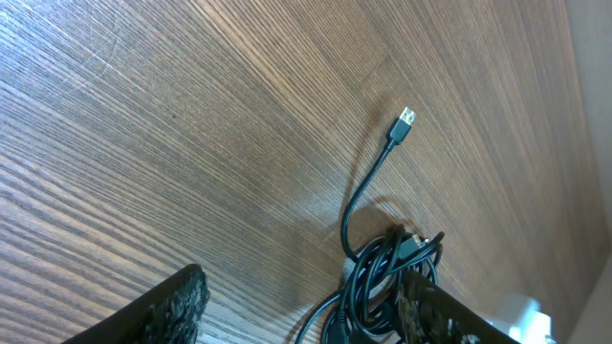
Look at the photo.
As far as I can tell, point x=304, y=83 is 22.9 cm from the camera.
Taking depth into account, point x=169, y=286 and point x=370, y=50 are 23.6 cm apart.
Measured from the camera, the closer of point x=370, y=50 and point x=420, y=224 is point x=370, y=50.
The distance between the lens and point x=582, y=259 is 68.9 cm.
The depth at point x=579, y=286 is 72.1 cm.
The range offset of point x=255, y=110 beyond point x=169, y=286 is 13.8 cm.
Between point x=420, y=224 and point x=304, y=83, the distance is 20.8 cm.
